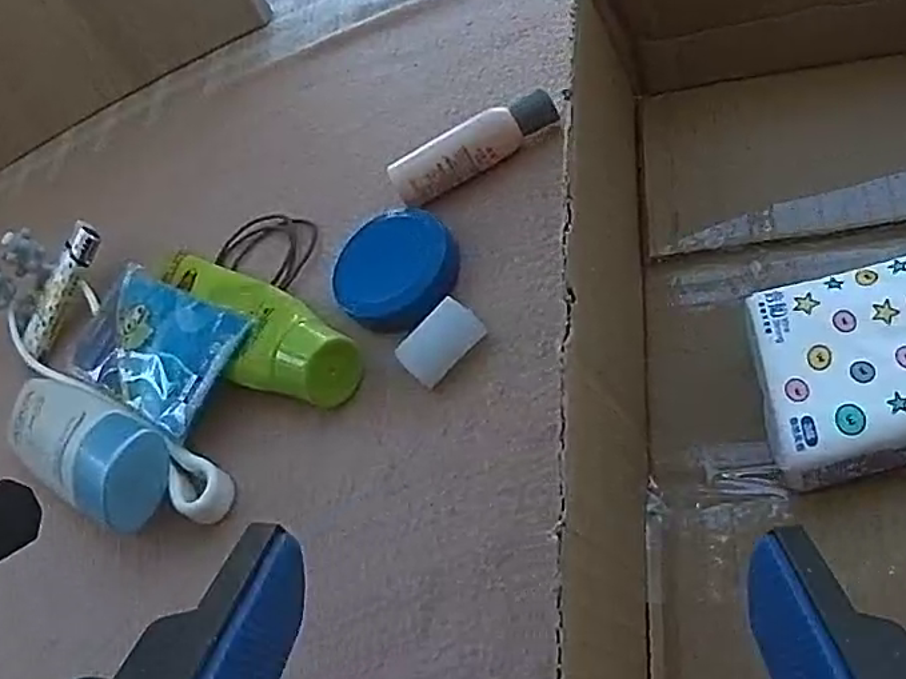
Prompt: The cardboard box located at (802,99) is how far from the camera?
A. 282mm
B. 417mm
Response: A. 282mm

Prompt: Give your best guess for how wide the blue round lid located at (395,268) is.
A. 10mm
B. 48mm
C. 28mm
D. 17mm
Response: B. 48mm

